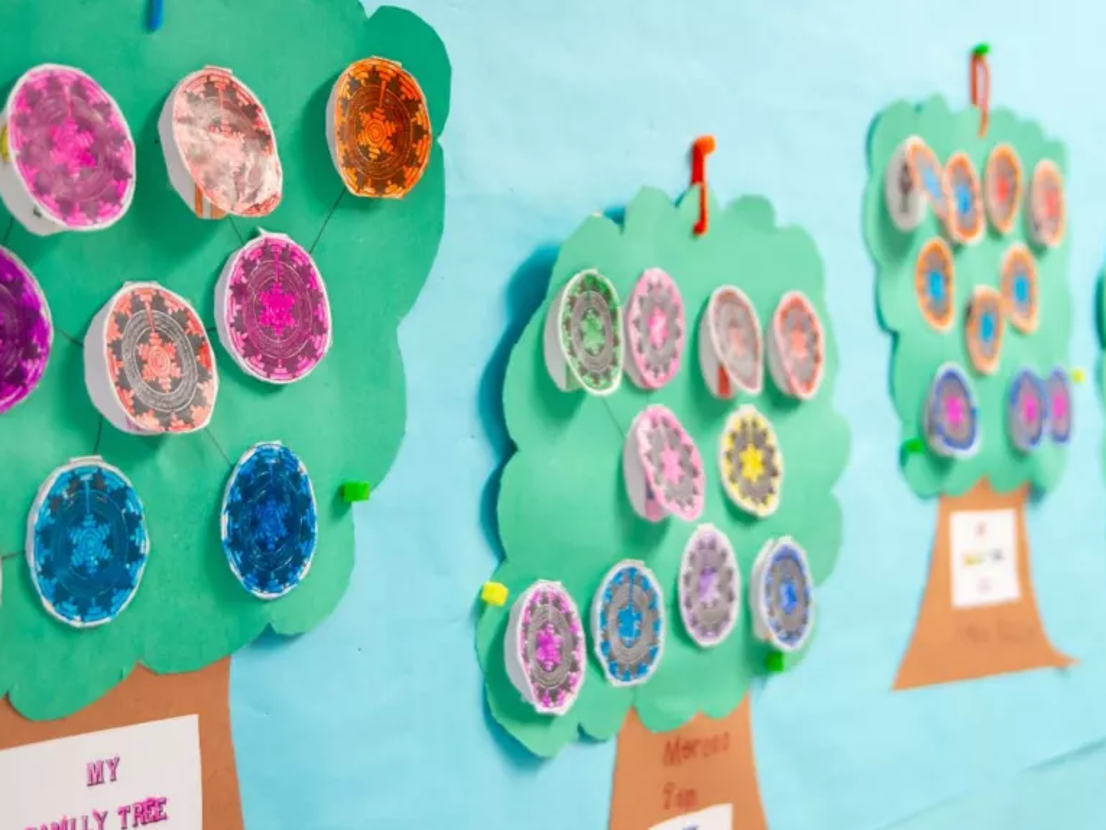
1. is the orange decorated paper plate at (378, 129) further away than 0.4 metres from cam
Yep
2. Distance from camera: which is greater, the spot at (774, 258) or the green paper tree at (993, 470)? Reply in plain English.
The green paper tree at (993, 470), it's more distant.
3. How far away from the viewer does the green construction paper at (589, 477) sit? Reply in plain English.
Around 1.20 metres.
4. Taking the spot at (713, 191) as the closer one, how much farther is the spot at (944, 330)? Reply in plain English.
Looks like 0.22 metres.
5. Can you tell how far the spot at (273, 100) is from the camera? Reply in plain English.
About 1.04 metres.
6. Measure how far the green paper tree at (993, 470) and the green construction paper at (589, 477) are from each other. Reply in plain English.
Somewhere around 0.56 metres.
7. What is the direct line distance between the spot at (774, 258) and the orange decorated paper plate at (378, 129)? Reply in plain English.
Around 0.42 metres.
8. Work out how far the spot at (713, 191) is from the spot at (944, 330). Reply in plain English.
Straight line: 0.34 metres.
